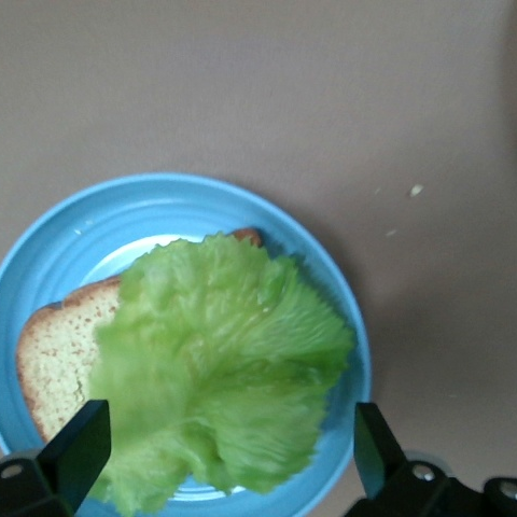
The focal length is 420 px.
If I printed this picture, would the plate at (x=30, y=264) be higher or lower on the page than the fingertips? Higher
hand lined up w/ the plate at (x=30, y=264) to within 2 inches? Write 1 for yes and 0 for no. 0
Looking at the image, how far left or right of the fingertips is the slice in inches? 3.6 inches left
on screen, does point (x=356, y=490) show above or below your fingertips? Below
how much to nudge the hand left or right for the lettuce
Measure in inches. 0.3 inches left
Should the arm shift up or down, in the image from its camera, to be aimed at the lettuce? Up
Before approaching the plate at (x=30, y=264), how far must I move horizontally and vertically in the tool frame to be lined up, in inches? 4.3 inches left; 2.0 inches up
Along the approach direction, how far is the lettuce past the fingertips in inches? About 0.8 inches
